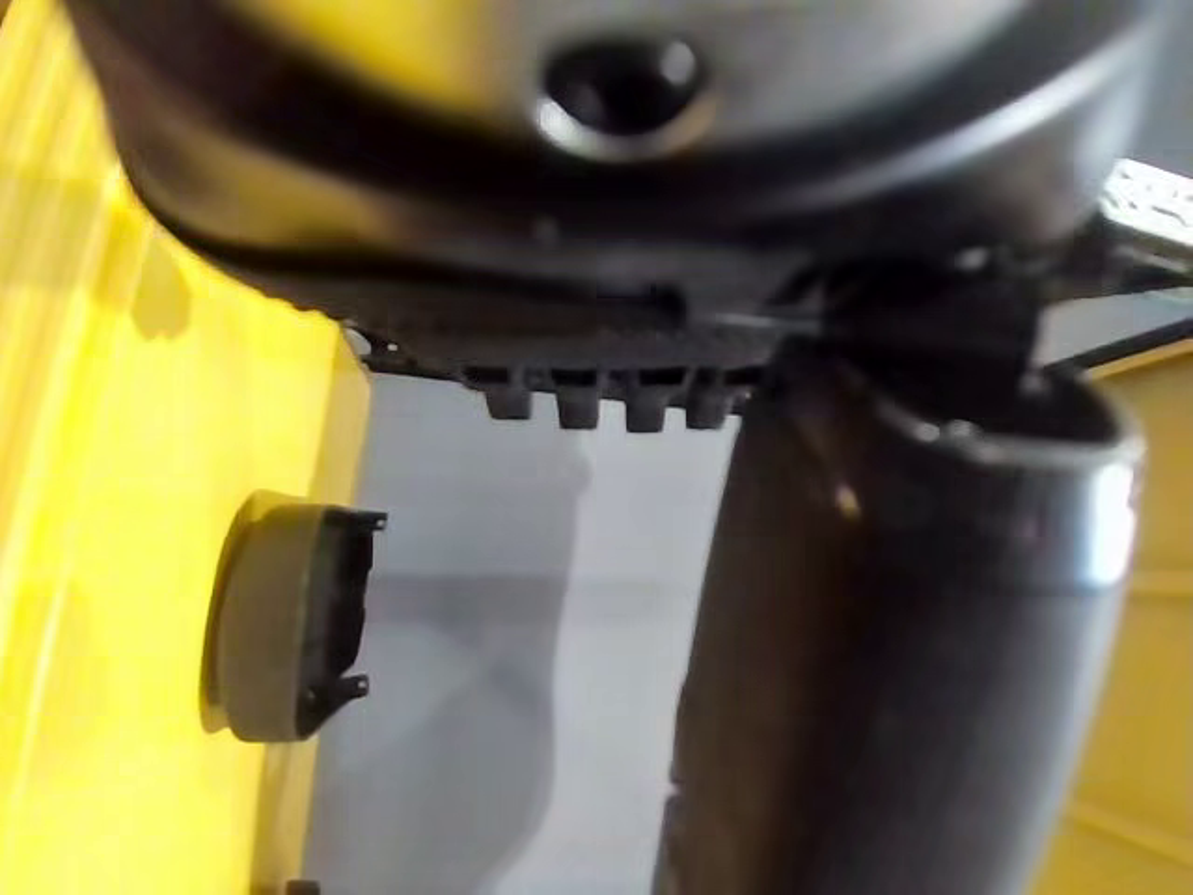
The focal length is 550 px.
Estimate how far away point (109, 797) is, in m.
0.198
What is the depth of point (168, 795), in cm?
24.8
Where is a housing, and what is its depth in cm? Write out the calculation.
Location: (282, 616)
Edges: (276, 743), (304, 503)
Apparent size = sqrt((304 - 276)**2 + (743 - 503)**2) = 242 px
Actual size ~ 13.1 cm
Depth = focal length * actual size / apparent size = 550 * 13.1 / 242 = 29.8 cm
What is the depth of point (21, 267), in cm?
15.4
